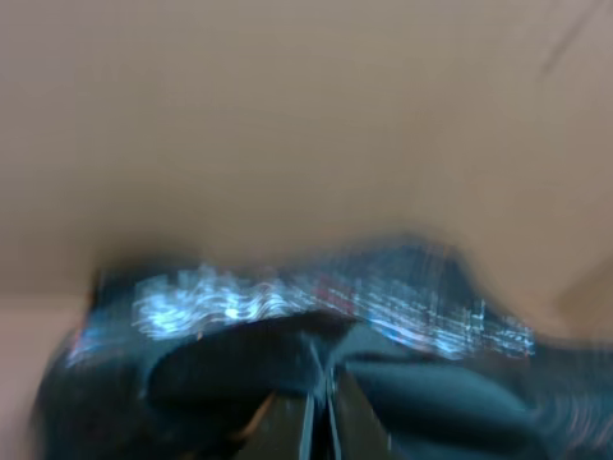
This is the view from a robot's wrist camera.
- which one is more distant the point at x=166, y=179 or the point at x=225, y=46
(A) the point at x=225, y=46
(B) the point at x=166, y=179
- (B) the point at x=166, y=179
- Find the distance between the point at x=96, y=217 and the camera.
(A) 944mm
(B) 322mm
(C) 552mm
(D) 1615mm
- (C) 552mm
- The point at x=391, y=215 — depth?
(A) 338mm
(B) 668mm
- (B) 668mm
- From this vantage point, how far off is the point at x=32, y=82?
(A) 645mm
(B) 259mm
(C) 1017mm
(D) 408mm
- (D) 408mm
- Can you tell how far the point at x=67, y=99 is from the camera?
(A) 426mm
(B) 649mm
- (A) 426mm
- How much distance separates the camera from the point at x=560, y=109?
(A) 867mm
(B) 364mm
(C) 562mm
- (C) 562mm
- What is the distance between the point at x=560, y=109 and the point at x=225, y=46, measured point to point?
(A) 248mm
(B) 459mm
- (B) 459mm
